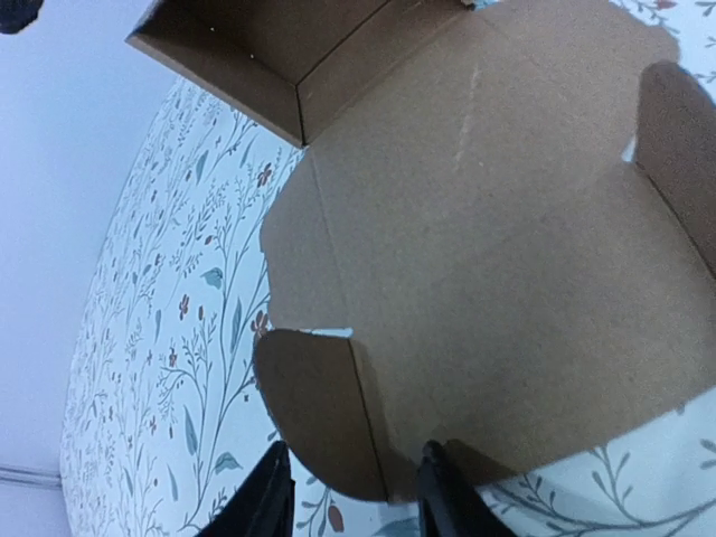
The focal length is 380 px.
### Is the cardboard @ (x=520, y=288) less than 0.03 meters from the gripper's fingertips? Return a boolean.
False

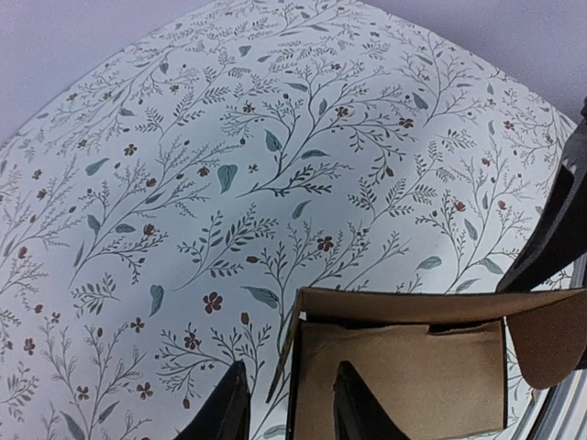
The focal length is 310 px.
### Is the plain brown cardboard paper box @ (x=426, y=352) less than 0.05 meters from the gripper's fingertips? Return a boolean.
False

